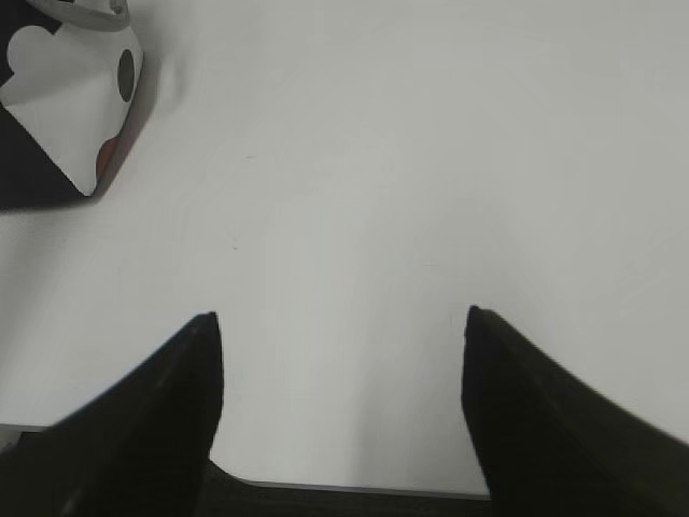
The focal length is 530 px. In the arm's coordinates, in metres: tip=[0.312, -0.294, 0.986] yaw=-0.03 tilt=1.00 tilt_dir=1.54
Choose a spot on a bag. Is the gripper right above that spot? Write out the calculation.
Bag: at (70, 56)
Going straight down, the gripper lands at: (339, 490)
Offset right in the picture: about -0.206 m
Offset up in the picture: about 0.308 m
Picture right, in the arm's axes = (cos(yaw), sin(yaw)) = (cos(-0.03), sin(-0.03)) = (1.000, -0.030)
Picture up, in the arm's axes = (-sin(yaw), cos(yaw)) = (0.030, 1.000)
Move = offset right * picture right + offset up * picture up = -0.206 * (1.000, -0.030) + 0.308 * (0.030, 1.000) = (-0.197, 0.314) m
Target = tip + move = (0.312, -0.294) + (-0.197, 0.314) = (0.115, 0.020) m
Distance to move = sqrt((-0.197)^2 + 0.314^2) = 0.371 m
Lined up (within 0.02 m)? 0.371 >= 0.02, so no
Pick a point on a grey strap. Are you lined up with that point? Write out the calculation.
Grey strap: at (82, 16)
Going straight down, the gripper lands at: (339, 490)
Offset right in the picture: about -0.190 m
Offset up in the picture: about 0.321 m
Picture right, in the arm's axes = (cos(yaw), sin(yaw)) = (cos(-0.03), sin(-0.03)) = (1.000, -0.030)
Picture up, in the arm's axes = (-sin(yaw), cos(yaw)) = (0.030, 1.000)
Move = offset right * picture right + offset up * picture up = -0.190 * (1.000, -0.030) + 0.321 * (0.030, 1.000) = (-0.180, 0.327) m
Target = tip + move = (0.312, -0.294) + (-0.180, 0.327) = (0.132, 0.033) m
Distance to move = sqrt((-0.180)^2 + 0.327^2) = 0.373 m
Lined up (within 0.02 m)? 0.373 >= 0.02, so no
